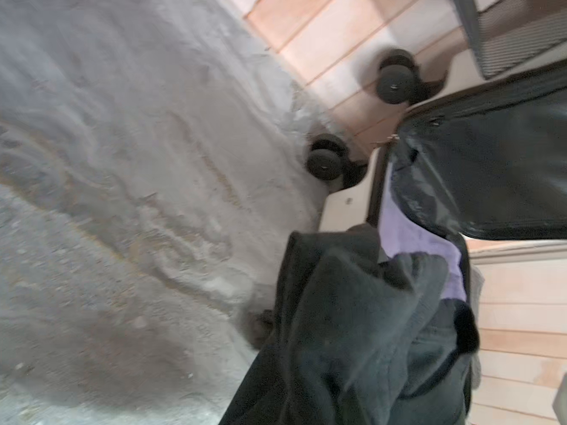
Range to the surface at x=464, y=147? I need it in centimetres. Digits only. 41.2
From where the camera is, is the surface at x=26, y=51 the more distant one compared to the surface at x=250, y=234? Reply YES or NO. NO
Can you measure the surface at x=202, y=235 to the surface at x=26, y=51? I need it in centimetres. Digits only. 20.1
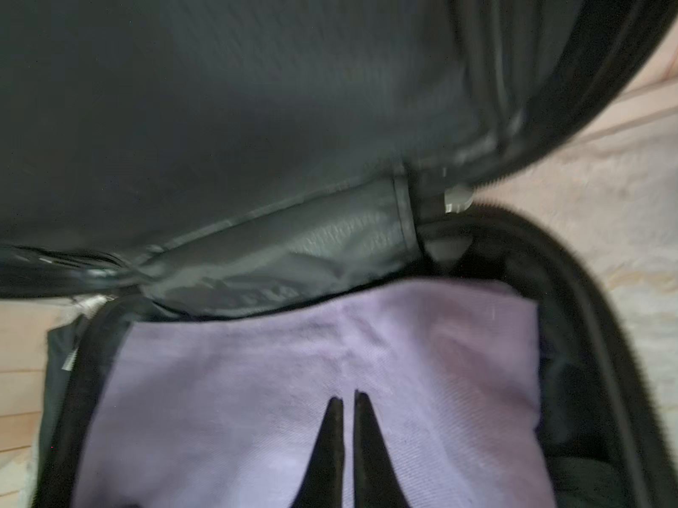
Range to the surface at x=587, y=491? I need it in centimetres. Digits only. 11.0
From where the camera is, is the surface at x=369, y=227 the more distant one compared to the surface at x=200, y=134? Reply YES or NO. YES
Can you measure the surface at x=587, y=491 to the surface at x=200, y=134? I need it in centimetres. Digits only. 19.2
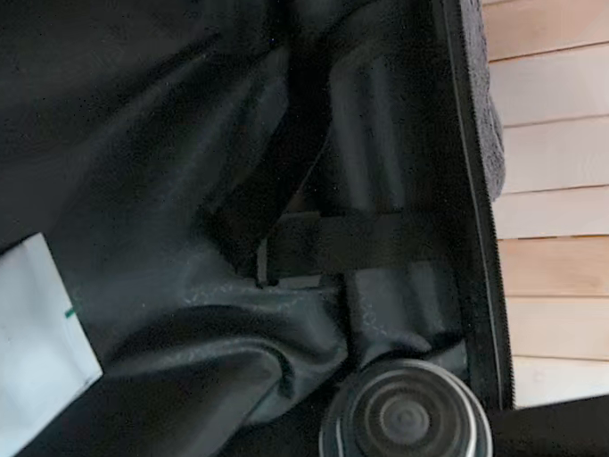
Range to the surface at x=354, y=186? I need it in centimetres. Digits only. 25.3
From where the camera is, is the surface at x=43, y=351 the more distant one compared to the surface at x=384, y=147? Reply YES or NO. NO
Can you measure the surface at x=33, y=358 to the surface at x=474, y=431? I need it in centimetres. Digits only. 13.4
